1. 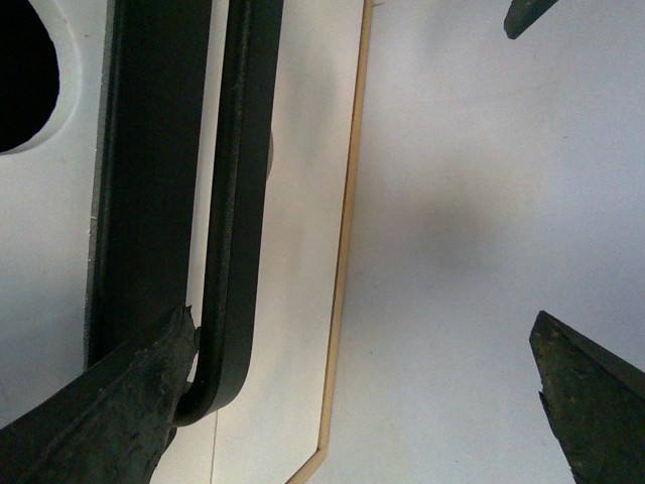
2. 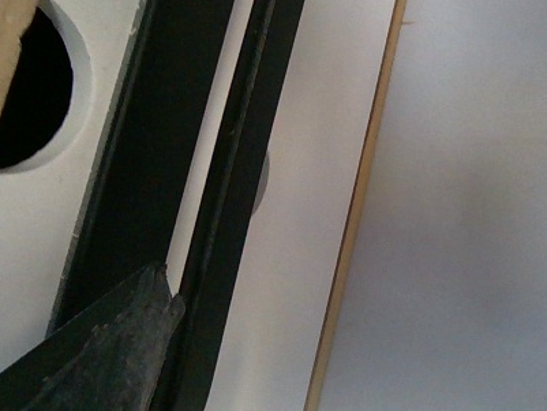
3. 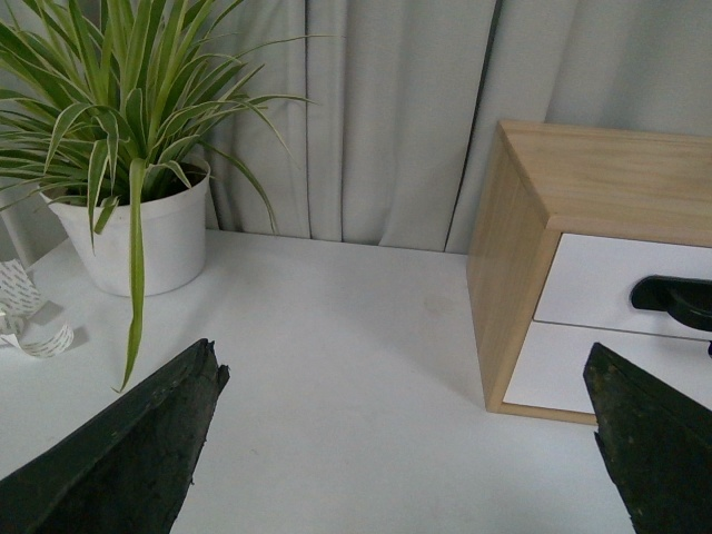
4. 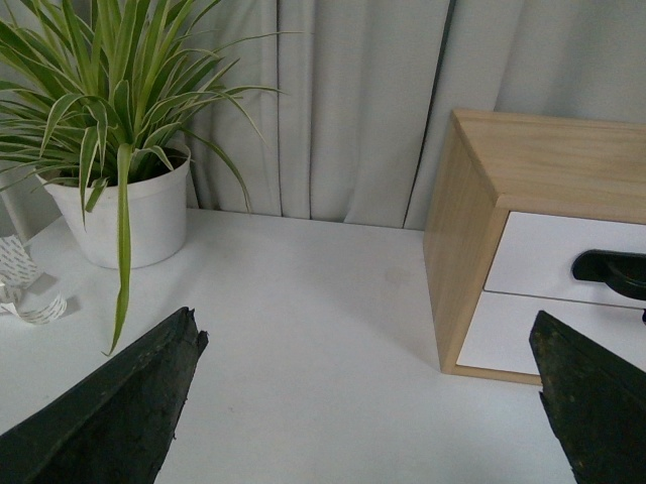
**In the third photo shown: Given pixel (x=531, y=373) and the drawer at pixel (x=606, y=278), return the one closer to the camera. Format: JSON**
{"estimate": "drawer at pixel (x=606, y=278)"}

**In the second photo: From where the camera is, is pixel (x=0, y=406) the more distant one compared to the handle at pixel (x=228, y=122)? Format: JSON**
{"estimate": false}

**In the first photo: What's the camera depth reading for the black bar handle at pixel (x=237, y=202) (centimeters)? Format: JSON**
{"estimate_cm": 8.9}

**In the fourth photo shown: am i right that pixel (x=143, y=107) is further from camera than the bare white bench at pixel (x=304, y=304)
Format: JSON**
{"estimate": false}

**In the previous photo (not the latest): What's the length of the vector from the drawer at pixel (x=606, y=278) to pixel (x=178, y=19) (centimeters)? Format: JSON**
{"estimate_cm": 45.3}

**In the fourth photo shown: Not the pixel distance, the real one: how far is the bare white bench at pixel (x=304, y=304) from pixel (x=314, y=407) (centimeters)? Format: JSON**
{"estimate_cm": 15.0}

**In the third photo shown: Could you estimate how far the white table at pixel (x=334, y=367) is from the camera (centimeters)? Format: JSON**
{"estimate_cm": 46.9}

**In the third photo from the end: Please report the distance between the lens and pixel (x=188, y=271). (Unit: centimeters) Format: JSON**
{"estimate_cm": 12.7}

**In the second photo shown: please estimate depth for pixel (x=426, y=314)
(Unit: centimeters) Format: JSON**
{"estimate_cm": 26.0}

